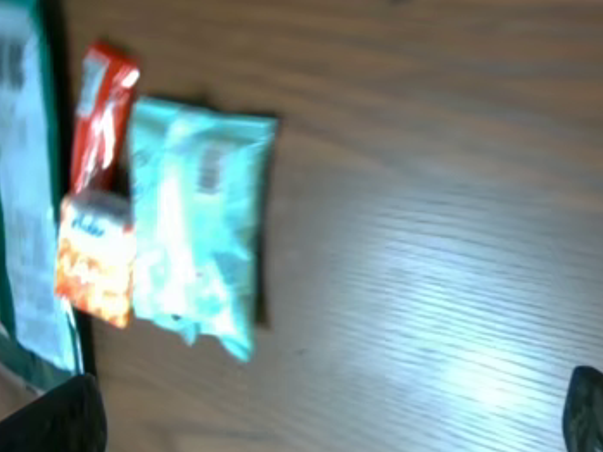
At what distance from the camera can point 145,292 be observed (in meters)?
0.325

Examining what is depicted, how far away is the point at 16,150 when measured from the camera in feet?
1.155

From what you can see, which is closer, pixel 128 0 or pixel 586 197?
pixel 586 197

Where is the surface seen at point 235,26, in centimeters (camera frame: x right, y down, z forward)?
(-3.2, -9.9, 27.8)

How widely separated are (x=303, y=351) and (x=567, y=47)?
20.6 centimetres

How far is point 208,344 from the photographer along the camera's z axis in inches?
14.02

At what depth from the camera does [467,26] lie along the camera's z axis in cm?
22.6

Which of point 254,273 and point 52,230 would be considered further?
point 52,230

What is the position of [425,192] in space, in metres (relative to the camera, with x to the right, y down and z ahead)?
(0.058, -0.016, 0.257)

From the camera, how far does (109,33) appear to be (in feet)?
1.038

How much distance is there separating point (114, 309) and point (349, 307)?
0.148 m

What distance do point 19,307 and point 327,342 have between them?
9.14 inches

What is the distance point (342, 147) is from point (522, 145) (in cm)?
8.3

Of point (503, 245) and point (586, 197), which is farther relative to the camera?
point (503, 245)

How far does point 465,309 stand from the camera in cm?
26.6

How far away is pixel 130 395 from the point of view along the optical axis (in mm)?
410

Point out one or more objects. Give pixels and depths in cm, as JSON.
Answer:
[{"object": "mint pack", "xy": [197, 218], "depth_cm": 29.2}]

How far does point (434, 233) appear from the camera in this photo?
26.2 cm
